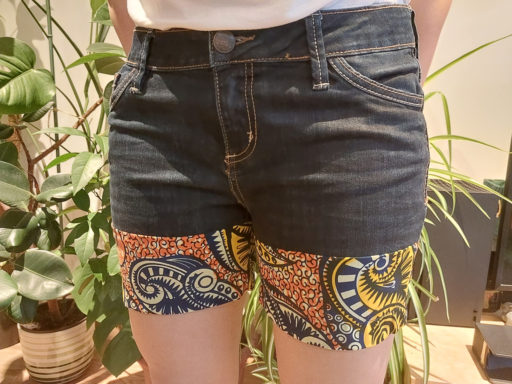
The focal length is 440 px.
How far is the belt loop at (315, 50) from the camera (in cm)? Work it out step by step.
Endpoints: (312, 13), (321, 89)
Real size ≈ 6.8 cm
Size in pixels = √((321 - 312)² + (89 - 13)²) = 77 px
Depth = focal length · real size / size in pixels = 440 · 6.8 / 77 = 38.9 cm
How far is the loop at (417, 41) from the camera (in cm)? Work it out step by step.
Endpoints: (414, 9), (421, 76)
Real size ≈ 6.8 cm
Size in pixels = √((421 - 414)² + (76 - 9)²) = 67 px
Depth = focal length · real size / size in pixels = 440 · 6.8 / 67 = 44.7 cm
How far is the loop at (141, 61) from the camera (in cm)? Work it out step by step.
Endpoints: (149, 28), (134, 93)
Real size ≈ 7.0 cm
Size in pixels = √((149 - 134)² + (93 - 28)²) = 67 px
Depth = focal length · real size / size in pixels = 440 · 7.0 / 67 = 46.0 cm
